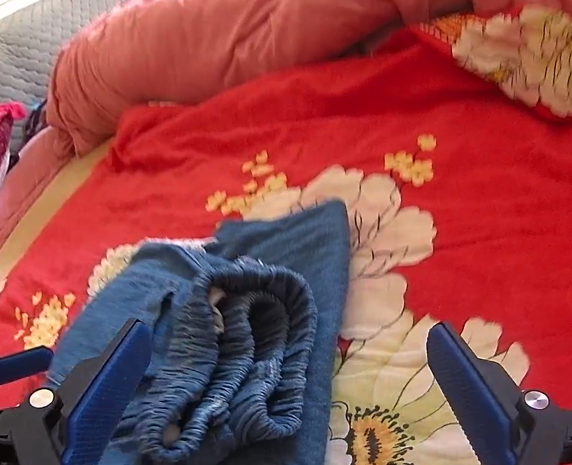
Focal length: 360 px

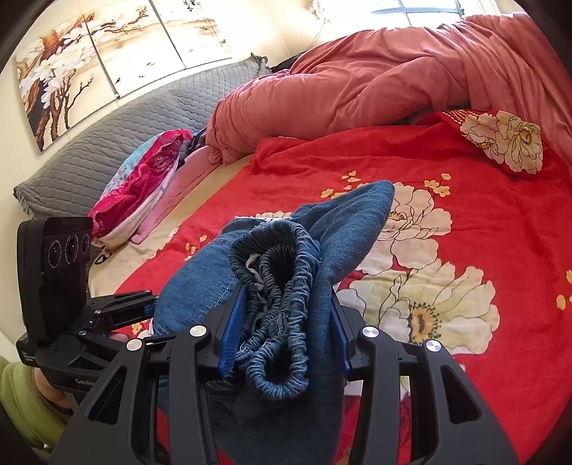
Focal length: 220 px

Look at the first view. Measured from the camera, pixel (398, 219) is 23.8 centimeters away.
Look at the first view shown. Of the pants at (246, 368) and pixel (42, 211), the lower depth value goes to the pants at (246, 368).
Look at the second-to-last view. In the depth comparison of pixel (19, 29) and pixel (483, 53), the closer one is pixel (483, 53).
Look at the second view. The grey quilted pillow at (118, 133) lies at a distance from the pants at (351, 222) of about 127.3 centimeters.
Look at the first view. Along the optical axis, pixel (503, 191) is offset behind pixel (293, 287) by 3.9 centimeters.
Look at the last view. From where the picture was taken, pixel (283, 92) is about 49.8 centimeters away.
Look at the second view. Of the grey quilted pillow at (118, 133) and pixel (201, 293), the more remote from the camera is the grey quilted pillow at (118, 133).
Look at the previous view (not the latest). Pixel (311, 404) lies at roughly 15.4 centimeters from the camera.
